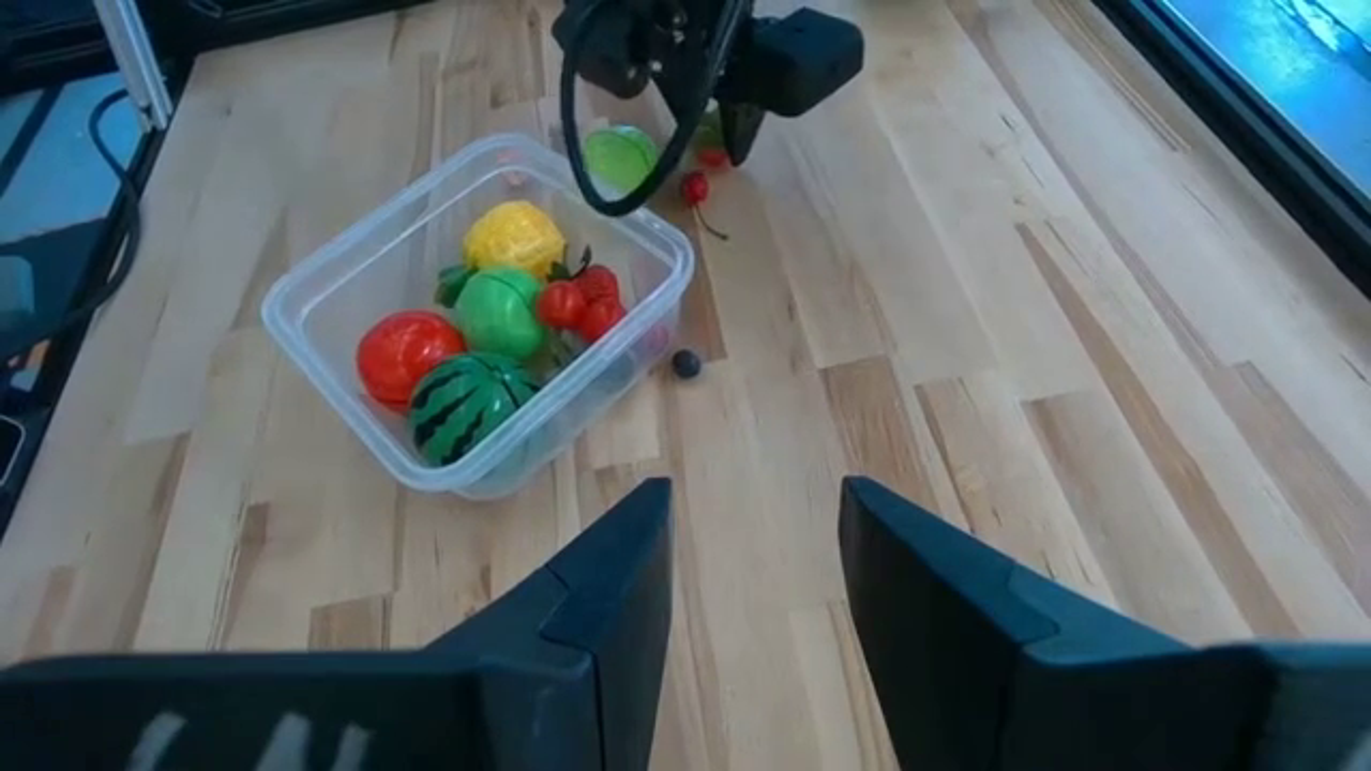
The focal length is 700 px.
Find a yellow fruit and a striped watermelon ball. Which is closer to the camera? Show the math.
Yellow fruit: pixel (517, 238), depth ≈ 39.4 cm
Striped watermelon ball: pixel (478, 386), depth ≈ 32.7 cm
Comparison: 32.7 < 39.4
Closer: striped watermelon ball
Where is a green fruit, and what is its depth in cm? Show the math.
Pixel: (493, 311)
Edge pixels: (498, 268), (498, 352)
Size in pixels = 352 - 268 = 84 px
Real size ≈ 4.6 cm
Depth = focal length · real size / size in pixels = 700 · 4.6 / 84 = 38.3 cm
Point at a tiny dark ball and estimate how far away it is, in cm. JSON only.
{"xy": [688, 365], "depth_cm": 37.9}
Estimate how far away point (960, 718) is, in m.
0.068
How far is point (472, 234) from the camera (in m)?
0.403
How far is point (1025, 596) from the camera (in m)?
0.067
